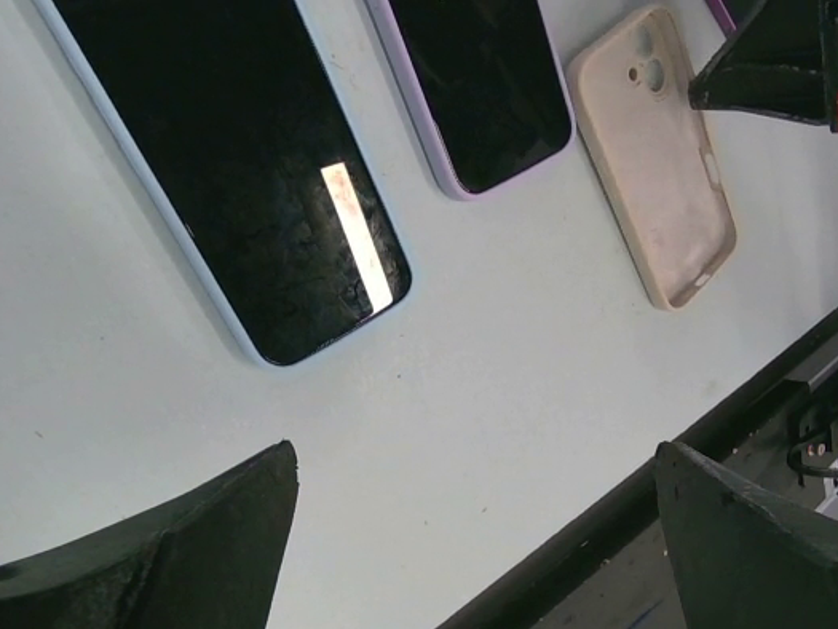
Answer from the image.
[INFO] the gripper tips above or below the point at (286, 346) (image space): below
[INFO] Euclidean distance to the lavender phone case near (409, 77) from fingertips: 166 mm
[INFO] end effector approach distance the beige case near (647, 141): 232 mm
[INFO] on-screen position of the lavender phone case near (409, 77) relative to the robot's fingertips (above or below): above
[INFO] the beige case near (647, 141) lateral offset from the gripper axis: right 92 mm
